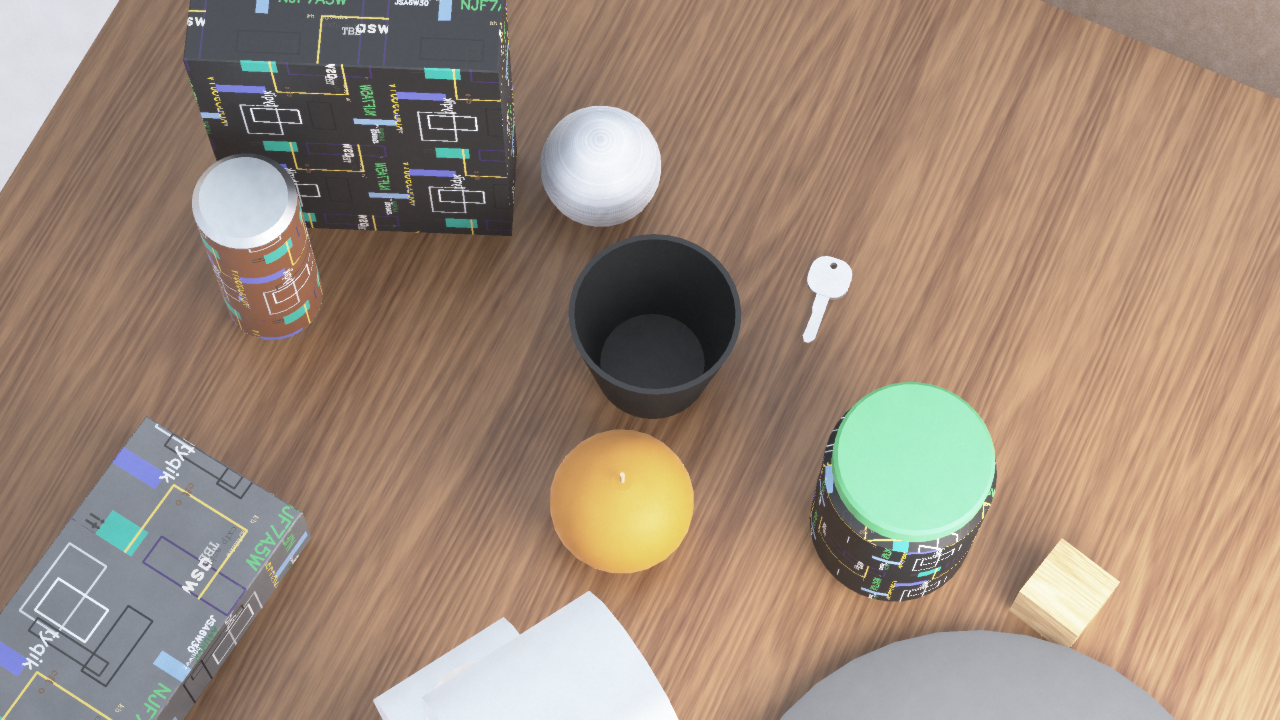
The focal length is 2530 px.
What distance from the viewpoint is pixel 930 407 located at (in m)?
1.262

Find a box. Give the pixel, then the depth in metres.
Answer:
(366,106), 1.273 metres

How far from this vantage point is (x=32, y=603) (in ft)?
4.240

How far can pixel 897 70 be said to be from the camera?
1.459m

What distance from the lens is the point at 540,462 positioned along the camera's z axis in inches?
54.00

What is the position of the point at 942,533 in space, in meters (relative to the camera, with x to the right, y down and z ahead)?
(0.149, 0.085, 1.245)

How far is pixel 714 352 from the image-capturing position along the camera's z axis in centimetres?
136.5

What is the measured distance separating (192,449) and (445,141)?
20.8cm

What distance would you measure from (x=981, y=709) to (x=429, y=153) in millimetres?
408

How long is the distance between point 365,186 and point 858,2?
318 mm

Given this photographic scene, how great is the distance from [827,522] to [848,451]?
0.055m

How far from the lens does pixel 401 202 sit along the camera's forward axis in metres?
1.381

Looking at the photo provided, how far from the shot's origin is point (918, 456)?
1.253 meters

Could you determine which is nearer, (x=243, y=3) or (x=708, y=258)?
(x=243, y=3)

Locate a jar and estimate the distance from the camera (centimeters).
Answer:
(902, 491), 124.6 centimeters

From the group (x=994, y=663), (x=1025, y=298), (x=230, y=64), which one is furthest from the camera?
(x=1025, y=298)

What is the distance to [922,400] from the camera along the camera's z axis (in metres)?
1.263

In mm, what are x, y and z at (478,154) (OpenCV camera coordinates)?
(-84, -107, 1321)

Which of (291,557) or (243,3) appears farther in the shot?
(291,557)
